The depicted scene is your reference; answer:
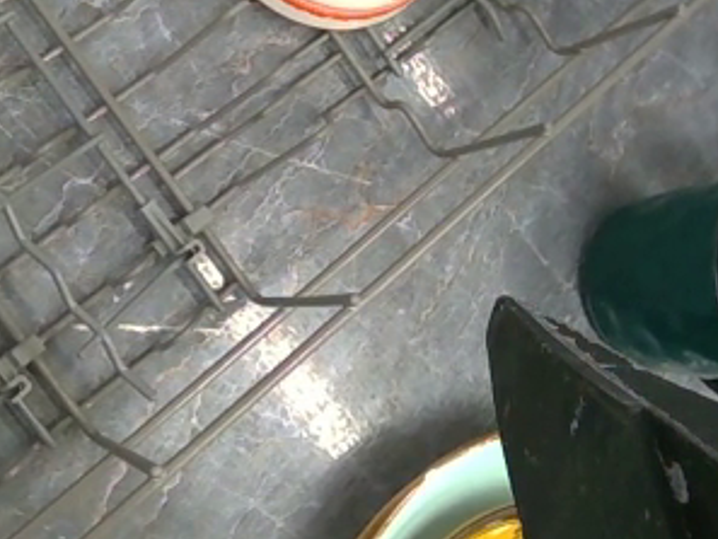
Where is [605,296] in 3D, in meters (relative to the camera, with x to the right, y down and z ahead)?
(0.111, 0.011, 0.453)

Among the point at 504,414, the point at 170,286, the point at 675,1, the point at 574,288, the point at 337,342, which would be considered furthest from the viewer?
the point at 675,1

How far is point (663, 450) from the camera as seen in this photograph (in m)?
0.096

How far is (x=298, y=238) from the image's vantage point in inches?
15.91

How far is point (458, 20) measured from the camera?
44.7 centimetres

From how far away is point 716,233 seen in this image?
39.6cm

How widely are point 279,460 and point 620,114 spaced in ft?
0.793

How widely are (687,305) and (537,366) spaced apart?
29.6 centimetres

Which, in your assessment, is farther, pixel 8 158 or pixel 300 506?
pixel 300 506

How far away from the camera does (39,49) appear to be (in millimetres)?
359

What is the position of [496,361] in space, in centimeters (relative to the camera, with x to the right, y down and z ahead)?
(2.0, 1.4, 15.0)

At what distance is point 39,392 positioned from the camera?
1.154 feet

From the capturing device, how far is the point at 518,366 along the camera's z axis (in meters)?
0.140

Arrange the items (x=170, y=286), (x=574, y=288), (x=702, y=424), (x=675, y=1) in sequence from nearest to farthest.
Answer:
1. (x=702, y=424)
2. (x=170, y=286)
3. (x=574, y=288)
4. (x=675, y=1)

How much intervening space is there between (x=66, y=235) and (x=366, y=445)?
0.508 feet

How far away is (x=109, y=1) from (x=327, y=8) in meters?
0.090

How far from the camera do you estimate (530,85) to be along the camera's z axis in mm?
464

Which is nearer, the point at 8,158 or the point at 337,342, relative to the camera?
the point at 8,158

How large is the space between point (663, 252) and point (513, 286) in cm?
6.7

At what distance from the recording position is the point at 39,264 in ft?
1.066

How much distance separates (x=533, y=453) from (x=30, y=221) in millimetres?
270

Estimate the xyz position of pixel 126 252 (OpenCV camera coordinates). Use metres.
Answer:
(-0.092, -0.007, 0.370)

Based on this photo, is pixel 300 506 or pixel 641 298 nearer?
pixel 300 506
